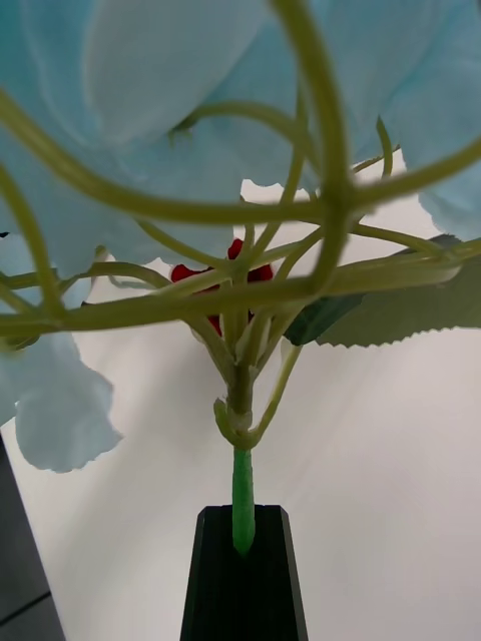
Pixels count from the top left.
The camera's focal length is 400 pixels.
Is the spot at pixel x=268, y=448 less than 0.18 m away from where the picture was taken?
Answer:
No.
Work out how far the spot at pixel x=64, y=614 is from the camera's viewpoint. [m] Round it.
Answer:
0.43 m.
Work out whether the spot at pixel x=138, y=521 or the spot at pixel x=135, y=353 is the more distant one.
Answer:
The spot at pixel x=135, y=353.
